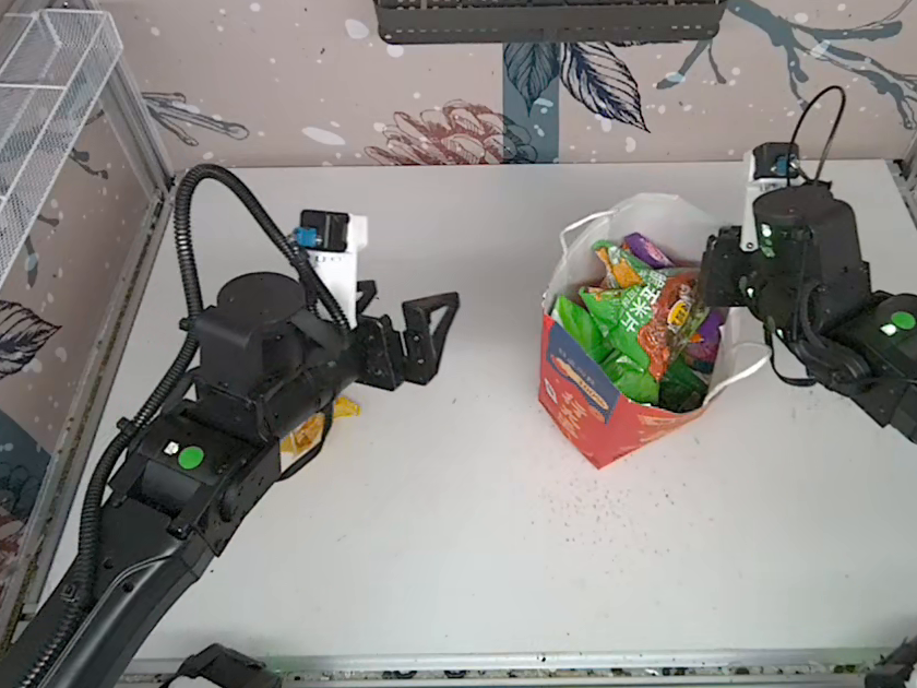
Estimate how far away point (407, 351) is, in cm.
63.3
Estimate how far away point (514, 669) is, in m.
0.808
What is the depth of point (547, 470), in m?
0.929
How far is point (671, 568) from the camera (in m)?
0.854
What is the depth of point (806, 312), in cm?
56.1
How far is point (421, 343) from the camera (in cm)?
62.2
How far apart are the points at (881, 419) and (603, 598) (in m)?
0.423
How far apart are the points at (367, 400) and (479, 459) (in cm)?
15.6
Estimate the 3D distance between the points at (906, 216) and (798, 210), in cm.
73.0
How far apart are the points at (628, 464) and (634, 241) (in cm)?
27.0
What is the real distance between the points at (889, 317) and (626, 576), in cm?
44.9
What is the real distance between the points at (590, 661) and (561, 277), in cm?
39.3
